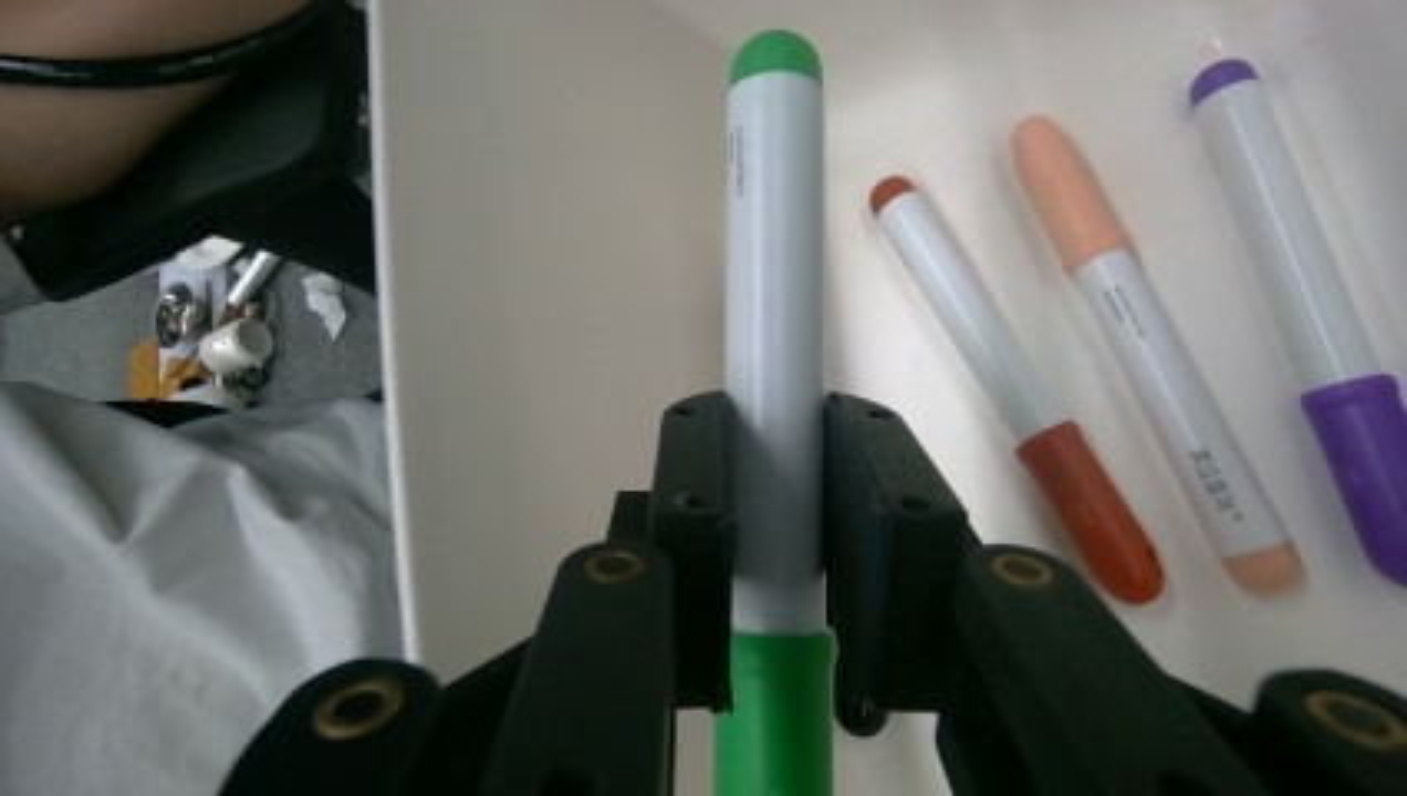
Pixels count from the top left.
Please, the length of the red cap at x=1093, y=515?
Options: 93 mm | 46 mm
46 mm
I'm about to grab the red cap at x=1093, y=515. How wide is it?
13 mm
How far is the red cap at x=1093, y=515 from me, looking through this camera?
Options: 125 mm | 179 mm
179 mm
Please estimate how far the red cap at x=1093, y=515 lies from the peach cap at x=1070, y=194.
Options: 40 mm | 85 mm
85 mm
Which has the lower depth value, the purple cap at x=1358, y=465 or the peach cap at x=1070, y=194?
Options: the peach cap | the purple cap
the purple cap
